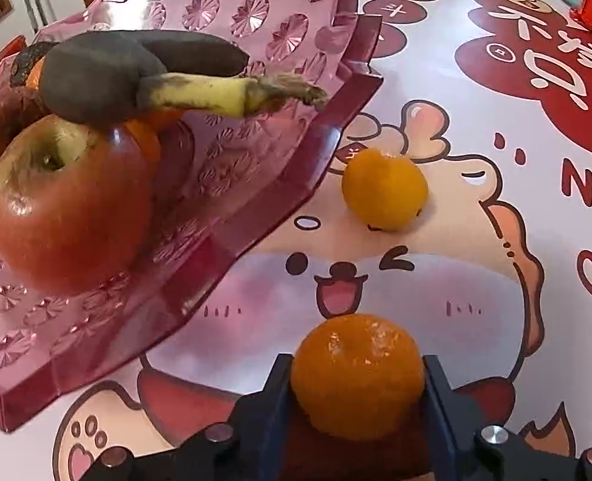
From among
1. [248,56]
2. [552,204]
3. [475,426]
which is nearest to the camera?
[475,426]

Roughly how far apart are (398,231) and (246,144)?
7.8cm

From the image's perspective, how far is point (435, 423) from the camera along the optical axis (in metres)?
0.079

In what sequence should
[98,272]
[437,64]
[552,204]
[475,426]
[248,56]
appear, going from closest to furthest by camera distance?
[475,426] → [98,272] → [552,204] → [248,56] → [437,64]

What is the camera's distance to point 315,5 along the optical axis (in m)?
0.147

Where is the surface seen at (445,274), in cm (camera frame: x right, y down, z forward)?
(6.1, 1.3, 13.8)

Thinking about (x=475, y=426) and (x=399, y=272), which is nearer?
(x=475, y=426)

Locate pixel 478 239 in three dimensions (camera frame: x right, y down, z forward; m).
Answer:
(0.080, -0.002, 0.144)

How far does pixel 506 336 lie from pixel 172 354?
5.26 inches

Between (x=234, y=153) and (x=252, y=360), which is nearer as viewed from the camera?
(x=252, y=360)

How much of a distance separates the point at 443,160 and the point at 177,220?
0.131 meters

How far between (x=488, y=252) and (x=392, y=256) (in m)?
0.044

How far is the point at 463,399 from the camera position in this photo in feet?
0.272

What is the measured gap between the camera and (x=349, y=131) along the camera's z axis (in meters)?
0.183

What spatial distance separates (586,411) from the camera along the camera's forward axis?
99 millimetres

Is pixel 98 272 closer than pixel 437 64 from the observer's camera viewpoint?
Yes

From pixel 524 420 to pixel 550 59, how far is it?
11.34 inches

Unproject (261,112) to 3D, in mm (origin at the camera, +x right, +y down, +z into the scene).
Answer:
(-7, -26, 69)

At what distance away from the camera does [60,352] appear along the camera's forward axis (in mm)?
68

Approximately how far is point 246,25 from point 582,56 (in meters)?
0.307

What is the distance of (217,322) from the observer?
0.453 feet

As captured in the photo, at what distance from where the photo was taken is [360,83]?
9.5 cm

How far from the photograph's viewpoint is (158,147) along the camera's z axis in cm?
16.3
